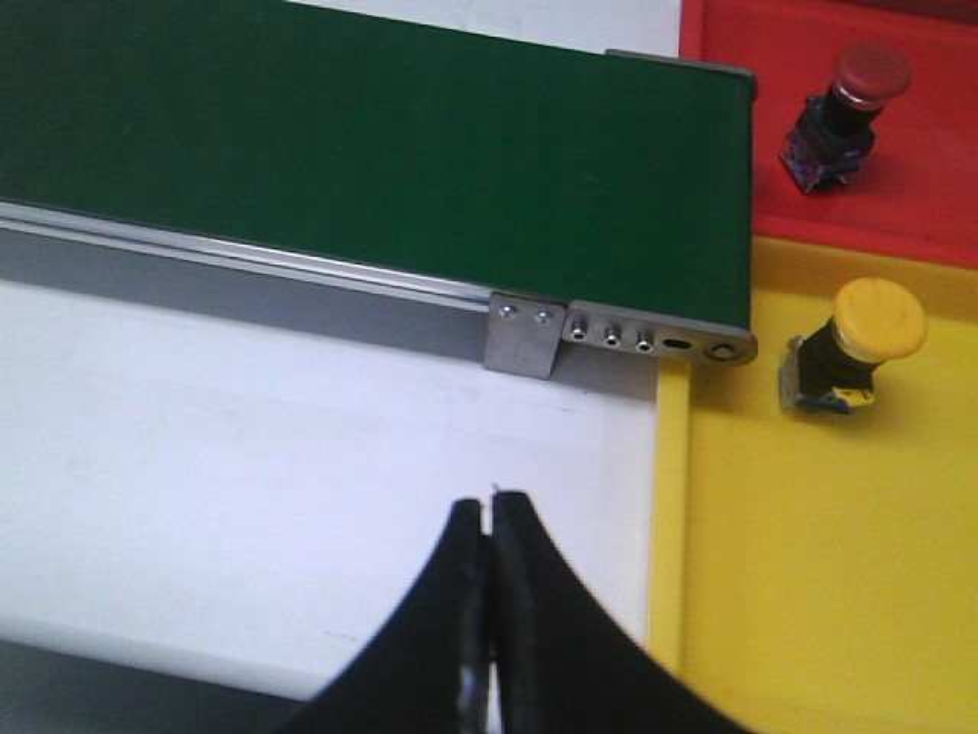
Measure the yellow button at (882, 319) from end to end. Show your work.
Actual size ≈ 3.6 cm
Opposite edges: (835, 319), (925, 319)
Apparent size = 925 − 835 = 90 px
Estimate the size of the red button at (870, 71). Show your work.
Actual size ≈ 3.6 cm
Opposite edges: (836, 71), (909, 71)
Apparent size = 909 − 836 = 73 px
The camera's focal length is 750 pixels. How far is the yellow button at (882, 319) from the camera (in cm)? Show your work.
Depth = focal length × actual size ÷ apparent size = 750 × 3.6 ÷ 90 = 30.0 cm
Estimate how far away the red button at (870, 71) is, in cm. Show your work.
Depth = focal length × actual size ÷ apparent size = 750 × 3.6 ÷ 73 = 37.0 cm
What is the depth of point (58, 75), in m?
0.36
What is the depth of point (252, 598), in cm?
32.0
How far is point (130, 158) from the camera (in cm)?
33.8
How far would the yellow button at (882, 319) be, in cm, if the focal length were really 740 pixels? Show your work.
Depth = focal length × actual size ÷ apparent size = 740 × 3.6 ÷ 90 = 29.6 cm
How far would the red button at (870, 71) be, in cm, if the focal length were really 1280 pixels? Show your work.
Depth = focal length × actual size ÷ apparent size = 1280 × 3.6 ÷ 73 = 63.1 cm
